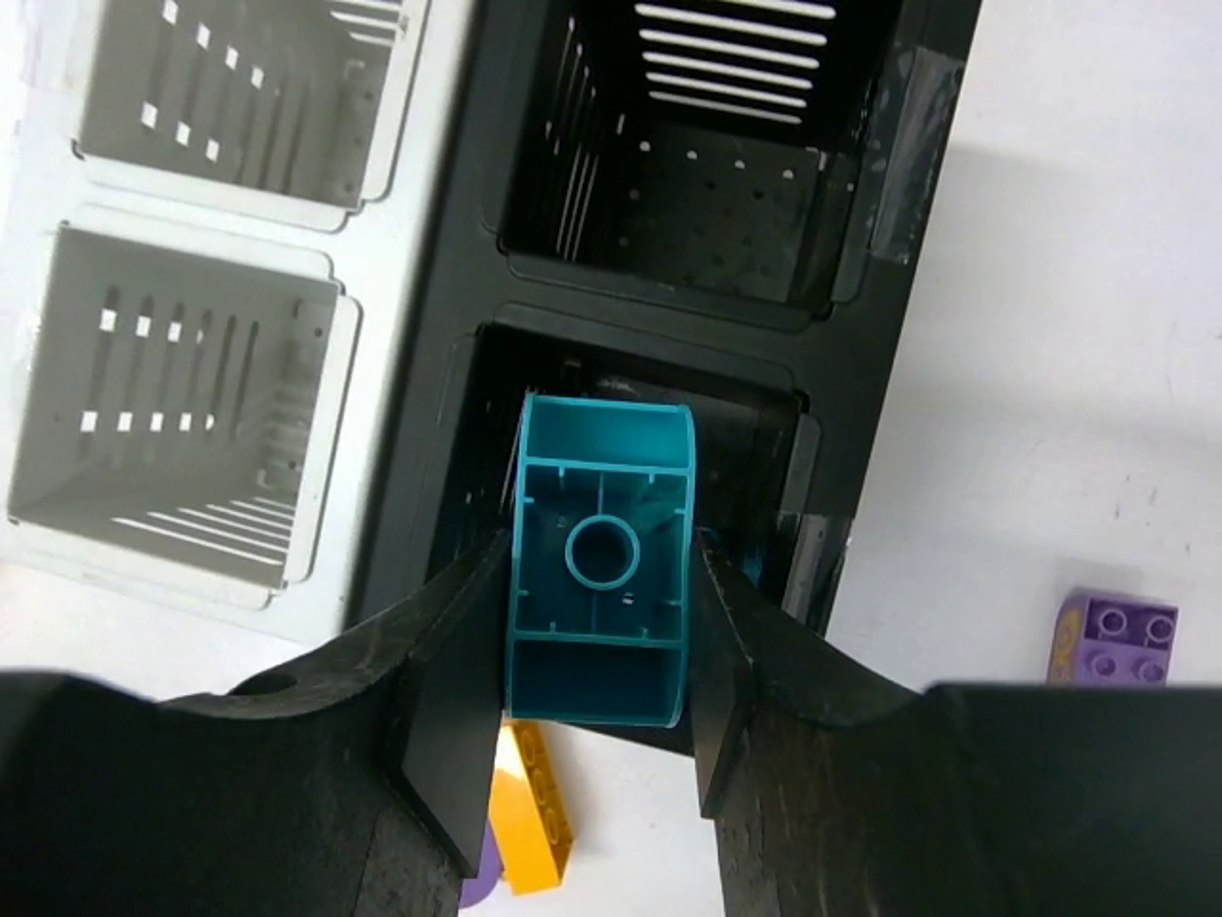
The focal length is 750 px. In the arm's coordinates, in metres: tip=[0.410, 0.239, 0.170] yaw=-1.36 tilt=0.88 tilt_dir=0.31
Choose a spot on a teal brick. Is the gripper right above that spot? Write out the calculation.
Teal brick: at (604, 551)
Spot straight below the gripper: (598, 549)
Gap right in the picture: about 0.002 m
Gap up in the picture: about 0.001 m
Picture right, in the arm's axes = (cos(yaw), sin(yaw)) = (cos(-1.36), sin(-1.36)) = (0.209, -0.978)
Picture up, in the arm's axes = (-sin(yaw), cos(yaw)) = (0.978, 0.209)
Move = gap right * picture right + gap up * picture up = 0.002 * (0.209, -0.978) + 0.001 * (0.978, 0.209) = (0.001, -0.002) m
New position = tip + move = (0.410, 0.239) + (0.001, -0.002) = (0.411, 0.237) m
Distance to move = sqrt(0.001^2 + (-0.002)^2) = 0.002 m
Lined up (within 0.02 m)? 0.002 < 0.02, so yes
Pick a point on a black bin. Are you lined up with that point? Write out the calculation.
Black bin: at (631, 341)
Spot straight below the gripper: (598, 549)
Gap right in the picture: about 0.004 m
Gap up in the picture: about 0.044 m
Picture right, in the arm's axes = (cos(yaw), sin(yaw)) = (cos(-1.36), sin(-1.36)) = (0.209, -0.978)
Picture up, in the arm's axes = (-sin(yaw), cos(yaw)) = (0.978, 0.209)
Move = gap right * picture right + gap up * picture up = 0.004 * (0.209, -0.978) + 0.044 * (0.978, 0.209) = (0.044, 0.005) m
New position = tip + move = (0.410, 0.239) + (0.044, 0.005) = (0.454, 0.244) m
Distance to move = sqrt(0.044^2 + 0.005^2) = 0.044 m
Lined up (within 0.02 m)? 0.044 >= 0.02, so no
